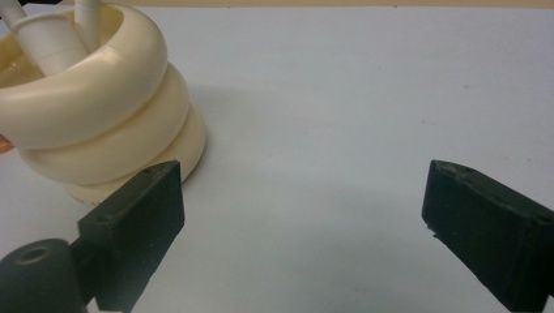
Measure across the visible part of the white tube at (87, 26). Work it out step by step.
Physical size ~ 1.2 cm
Opposite edges: (76, 26), (99, 26)
Size in the image = 99 - 76 = 23 px
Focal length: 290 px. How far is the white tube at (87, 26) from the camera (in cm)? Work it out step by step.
Depth = focal length * physical size / size in the image = 290 * 1.2 / 23 = 15.1 cm
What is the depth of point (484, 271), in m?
0.070
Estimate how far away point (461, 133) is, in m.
0.189
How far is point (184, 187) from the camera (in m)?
0.196
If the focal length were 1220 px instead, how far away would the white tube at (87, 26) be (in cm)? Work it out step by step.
Depth = focal length * physical size / size in the image = 1220 * 1.2 / 23 = 63.7 cm
